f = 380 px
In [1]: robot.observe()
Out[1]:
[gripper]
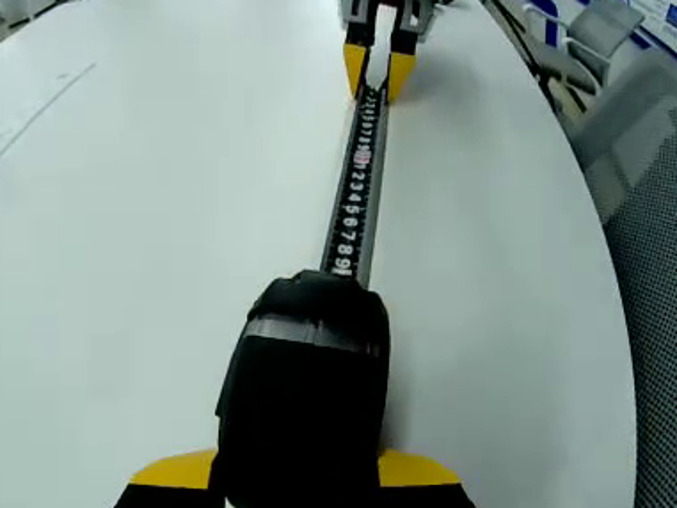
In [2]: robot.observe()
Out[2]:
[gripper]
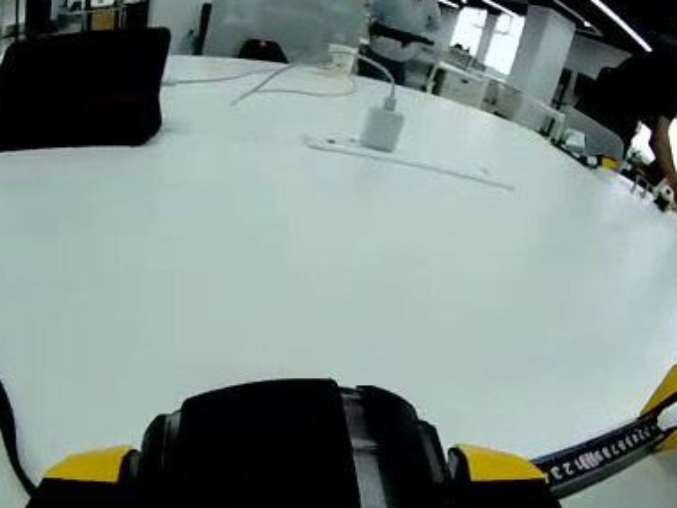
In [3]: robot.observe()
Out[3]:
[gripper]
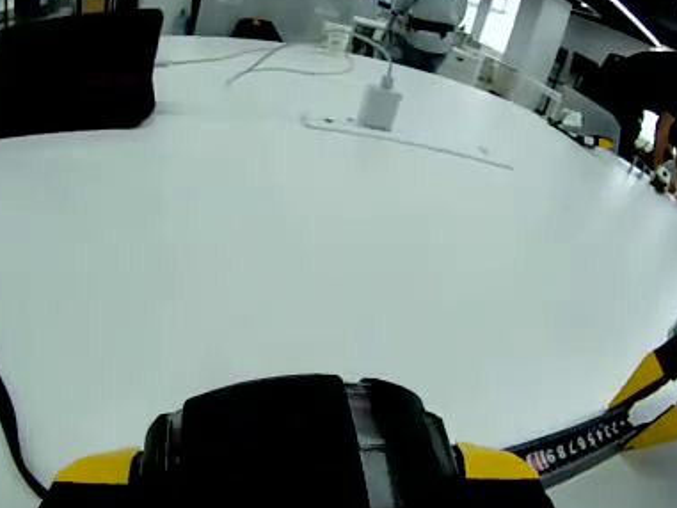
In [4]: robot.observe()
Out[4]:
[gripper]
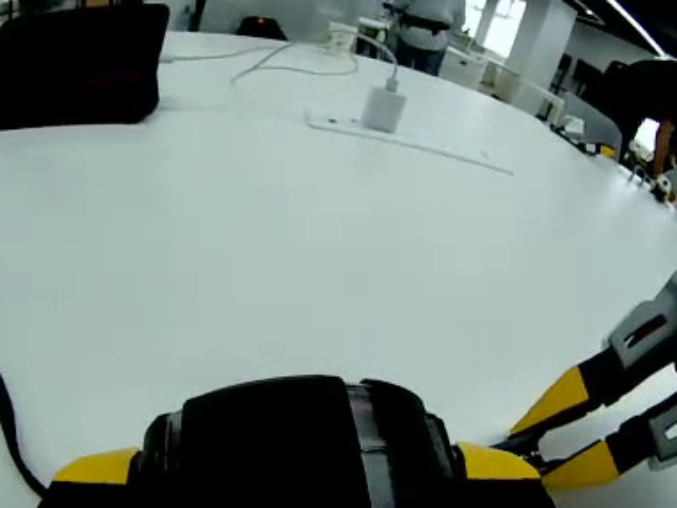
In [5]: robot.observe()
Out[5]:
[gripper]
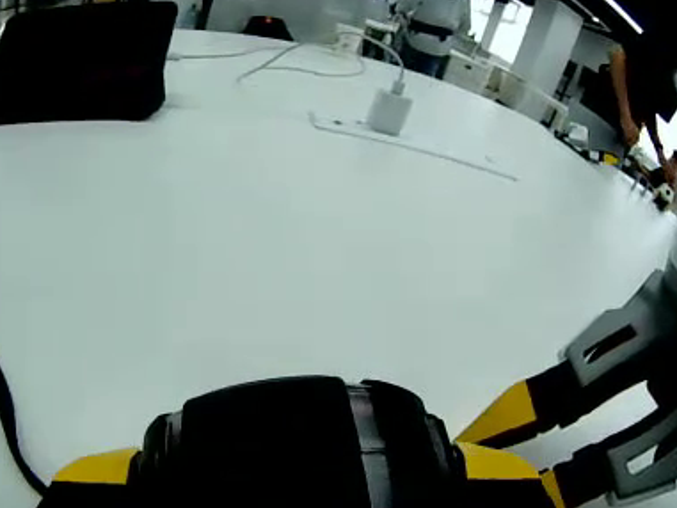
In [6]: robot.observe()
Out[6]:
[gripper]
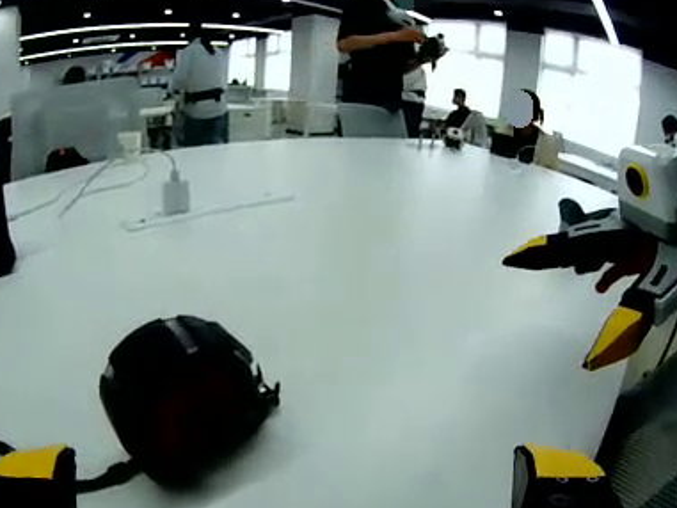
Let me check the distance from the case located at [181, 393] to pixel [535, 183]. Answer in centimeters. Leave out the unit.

133.6

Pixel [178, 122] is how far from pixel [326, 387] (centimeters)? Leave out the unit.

292.4

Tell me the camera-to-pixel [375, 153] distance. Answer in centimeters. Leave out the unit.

124.7

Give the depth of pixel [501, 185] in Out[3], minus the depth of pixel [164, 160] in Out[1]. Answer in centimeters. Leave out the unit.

17.4

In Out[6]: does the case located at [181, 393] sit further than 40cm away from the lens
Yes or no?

no

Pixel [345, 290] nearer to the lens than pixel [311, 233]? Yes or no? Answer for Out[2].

yes

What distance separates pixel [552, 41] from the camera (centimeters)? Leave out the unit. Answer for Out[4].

509.7

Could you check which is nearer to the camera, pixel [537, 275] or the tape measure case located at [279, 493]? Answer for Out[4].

tape measure case located at [279, 493]

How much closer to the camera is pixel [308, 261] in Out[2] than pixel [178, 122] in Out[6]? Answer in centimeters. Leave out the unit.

239.9

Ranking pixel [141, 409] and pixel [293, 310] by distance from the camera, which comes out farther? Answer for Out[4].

pixel [293, 310]

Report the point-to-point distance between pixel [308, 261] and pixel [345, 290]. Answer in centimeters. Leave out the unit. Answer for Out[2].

3.4

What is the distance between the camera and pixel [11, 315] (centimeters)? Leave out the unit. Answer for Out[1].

17.6

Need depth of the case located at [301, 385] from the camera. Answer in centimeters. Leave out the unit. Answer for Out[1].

9.0

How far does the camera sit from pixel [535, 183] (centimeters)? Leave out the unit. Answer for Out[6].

119.5

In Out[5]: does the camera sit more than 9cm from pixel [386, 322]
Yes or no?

yes

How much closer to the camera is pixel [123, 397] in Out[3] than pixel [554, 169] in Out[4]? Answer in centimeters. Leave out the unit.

49.2

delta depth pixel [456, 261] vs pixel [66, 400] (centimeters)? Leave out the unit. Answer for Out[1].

7.7

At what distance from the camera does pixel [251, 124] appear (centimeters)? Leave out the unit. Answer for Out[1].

29.6

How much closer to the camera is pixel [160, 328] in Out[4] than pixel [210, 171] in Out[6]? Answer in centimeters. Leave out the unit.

66.2

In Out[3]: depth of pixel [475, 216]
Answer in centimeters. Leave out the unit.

35.2

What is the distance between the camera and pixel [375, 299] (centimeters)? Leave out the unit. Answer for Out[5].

23.3

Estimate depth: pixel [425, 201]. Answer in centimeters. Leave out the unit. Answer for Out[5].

35.5

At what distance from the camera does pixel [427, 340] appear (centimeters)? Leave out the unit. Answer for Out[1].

19.7

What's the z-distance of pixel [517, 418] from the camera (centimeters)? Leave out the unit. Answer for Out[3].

18.4

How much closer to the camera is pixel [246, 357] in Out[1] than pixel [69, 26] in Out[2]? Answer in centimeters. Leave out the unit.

339.9

